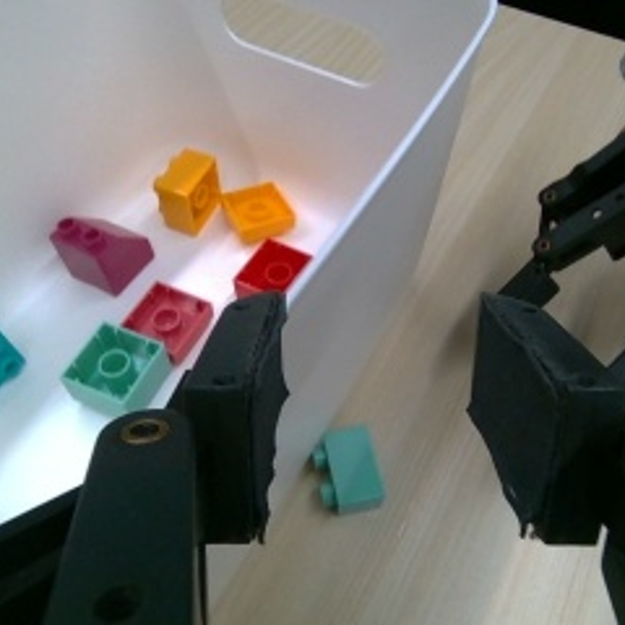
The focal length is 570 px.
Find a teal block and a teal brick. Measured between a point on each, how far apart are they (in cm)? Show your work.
Teal block: pixel (115, 373), depth ≈ 24.7 cm
Teal brick: pixel (342, 457), depth ≈ 23.1 cm
Difference in the image plane ≈ 10.4 cm
Depth difference = 24.7 − 23.1 = 1.6 cm
Distance = √(difference in the image plane² + depth difference²) = √(10.4² + 1.6²) = 10.5 cm
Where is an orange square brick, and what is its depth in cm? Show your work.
Location: (253, 204)
Edges: (231, 220), (288, 203)
Apparent span = √((288 − 231)² + (220 − 203)²) = 59 px
True span ≈ 3.3 cm
Distance from the camera = focal length × true span ÷ apparent span = 570 × 3.3 ÷ 59 = 31.9 cm
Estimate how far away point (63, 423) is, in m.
0.247
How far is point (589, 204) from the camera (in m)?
0.227
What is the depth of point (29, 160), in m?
0.257
